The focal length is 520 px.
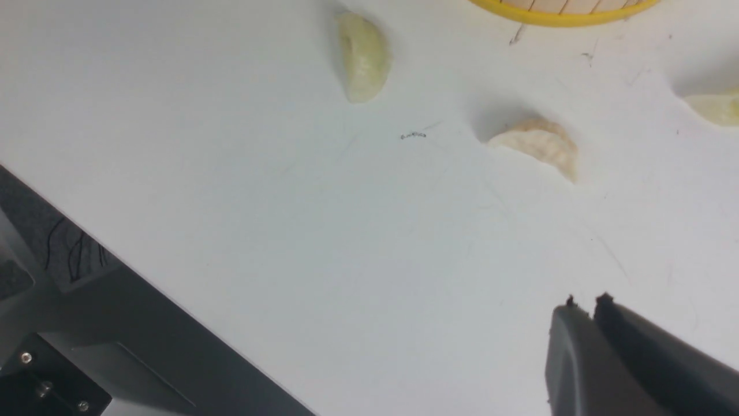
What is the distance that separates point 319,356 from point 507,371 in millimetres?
118

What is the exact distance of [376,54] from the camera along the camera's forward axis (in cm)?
33.0

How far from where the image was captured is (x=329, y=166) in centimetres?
34.3

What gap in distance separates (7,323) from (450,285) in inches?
18.27

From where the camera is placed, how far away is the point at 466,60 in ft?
1.121

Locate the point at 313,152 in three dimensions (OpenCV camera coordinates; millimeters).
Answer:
(-44, -43, 345)

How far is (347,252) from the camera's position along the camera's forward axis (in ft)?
1.113

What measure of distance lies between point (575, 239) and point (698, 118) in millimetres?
108

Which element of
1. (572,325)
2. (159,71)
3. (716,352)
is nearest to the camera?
(572,325)

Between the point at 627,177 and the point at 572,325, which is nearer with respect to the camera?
the point at 572,325

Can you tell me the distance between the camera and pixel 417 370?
1.086 ft

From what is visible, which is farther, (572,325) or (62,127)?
(62,127)

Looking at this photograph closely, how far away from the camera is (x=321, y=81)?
0.347 meters

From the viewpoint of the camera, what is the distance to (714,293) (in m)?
0.321

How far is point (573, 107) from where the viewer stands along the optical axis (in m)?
0.335

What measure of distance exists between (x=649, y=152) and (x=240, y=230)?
0.266m

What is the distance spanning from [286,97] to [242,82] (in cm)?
3.1

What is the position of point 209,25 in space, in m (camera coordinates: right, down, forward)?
(-0.115, -0.130, 0.355)

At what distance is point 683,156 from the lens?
32.8 centimetres

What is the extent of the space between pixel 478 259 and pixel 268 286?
13.7 centimetres

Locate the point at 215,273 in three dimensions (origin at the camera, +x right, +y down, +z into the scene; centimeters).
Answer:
(-10.9, 3.7, 34.5)

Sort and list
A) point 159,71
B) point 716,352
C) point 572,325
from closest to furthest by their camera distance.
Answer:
point 572,325
point 716,352
point 159,71

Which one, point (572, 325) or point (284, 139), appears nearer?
point (572, 325)
